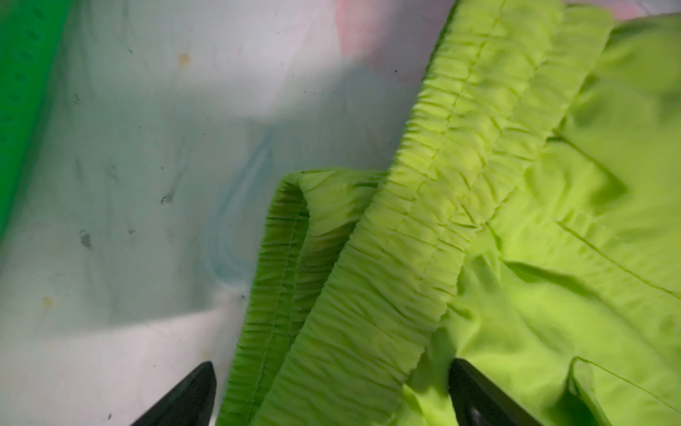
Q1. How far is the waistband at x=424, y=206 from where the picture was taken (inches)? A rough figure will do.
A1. 3in

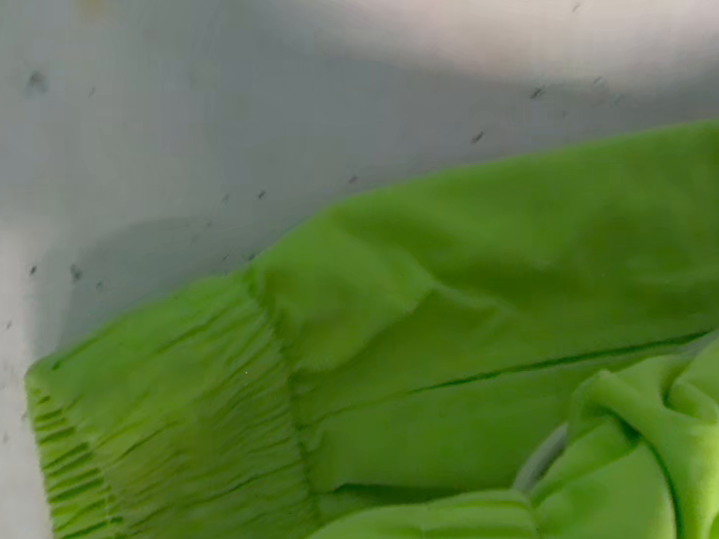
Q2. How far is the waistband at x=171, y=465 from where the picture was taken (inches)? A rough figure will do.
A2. 7in

